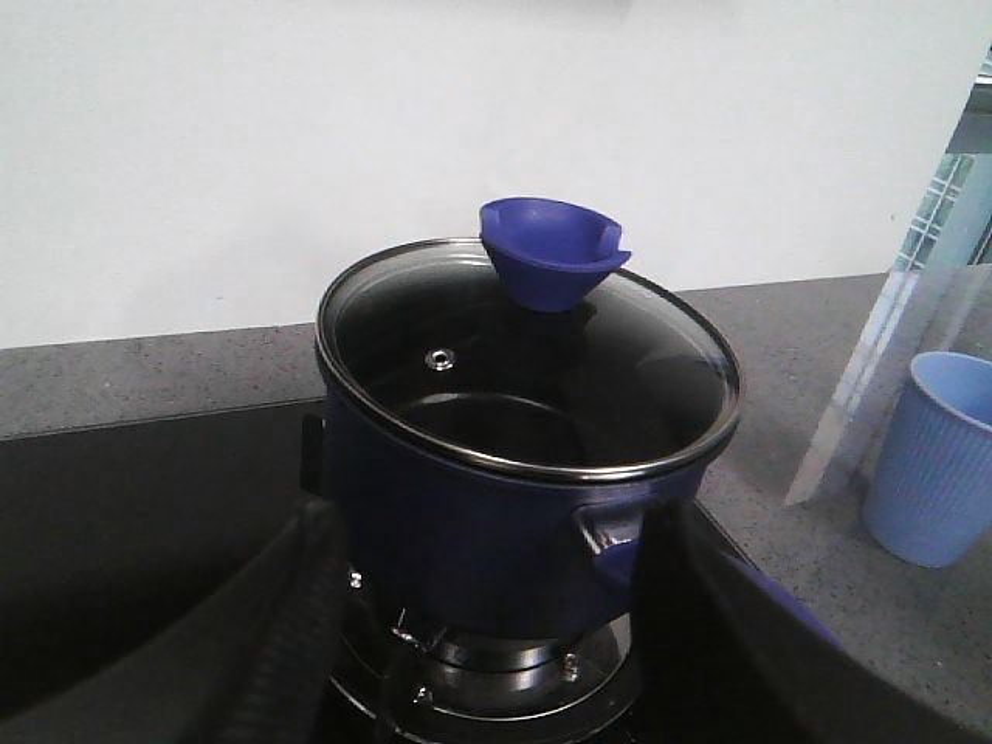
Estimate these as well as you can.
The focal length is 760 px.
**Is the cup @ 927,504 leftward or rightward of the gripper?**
right

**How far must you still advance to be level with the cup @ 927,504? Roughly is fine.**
0.26 m

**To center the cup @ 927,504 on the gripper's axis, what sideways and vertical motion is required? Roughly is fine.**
right: 0.24 m; down: 0.16 m

